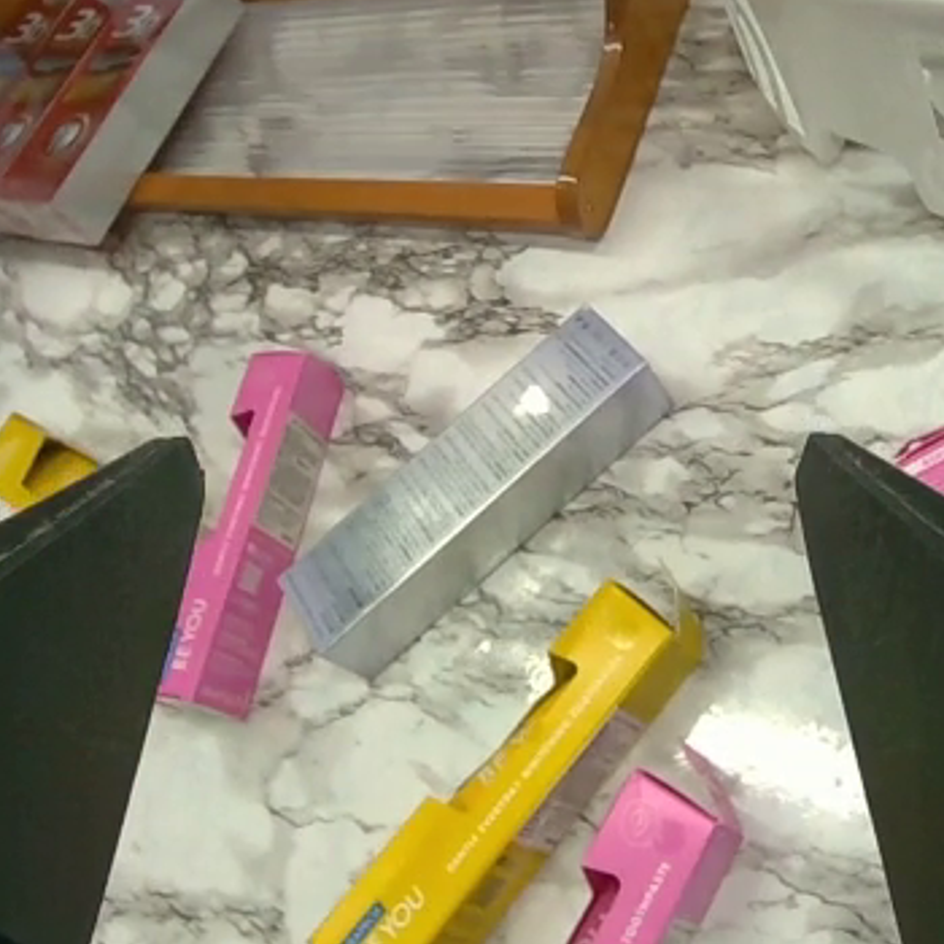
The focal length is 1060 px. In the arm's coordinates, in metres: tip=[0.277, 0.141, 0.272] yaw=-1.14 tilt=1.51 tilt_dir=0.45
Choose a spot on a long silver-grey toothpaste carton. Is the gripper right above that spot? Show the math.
Long silver-grey toothpaste carton: pixel (578, 400)
Spot straight below the gripper: (822, 819)
Error right in the image ~ -0.062 m
Error up in the image ~ 0.150 m
Image right, in the arm's axes = (cos(yaw), sin(yaw)) = (cos(-1.14), sin(-1.14)) = (0.418, -0.909)
Image up, in the arm's axes = (-sin(yaw), cos(yaw)) = (0.909, 0.418)
Move = error right * image right + error up * image up = -0.062 * (0.418, -0.909) + 0.150 * (0.909, 0.418) = (0.110, 0.119) m
New position = tip + move = (0.277, 0.141) + (0.110, 0.119) = (0.387, 0.260) m
Distance to move = sqrt(0.110**2 + 0.119**2) = 0.162 m
Lined up (within 0.02 m)? 0.162 >= 0.02, so no
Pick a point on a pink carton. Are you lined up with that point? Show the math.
Pink carton: pixel (292, 392)
Spot straight below the gripper: (822, 819)
Error right in the image ~ -0.199 m
Error up in the image ~ 0.188 m
Image right, in the arm's axes = (cos(yaw), sin(yaw)) = (cos(-1.14), sin(-1.14)) = (0.418, -0.909)
Image up, in the arm's axes = (-sin(yaw), cos(yaw)) = (0.909, 0.418)
Move = error right * image right + error up * image up = -0.199 * (0.418, -0.909) + 0.188 * (0.909, 0.418) = (0.088, 0.259) m
New position = tip + move = (0.277, 0.141) + (0.088, 0.259) = (0.365, 0.400) m
Distance to move = sqrt(0.088**2 + 0.259**2) = 0.274 m
Lined up (within 0.02 m)? 0.274 >= 0.02, so no
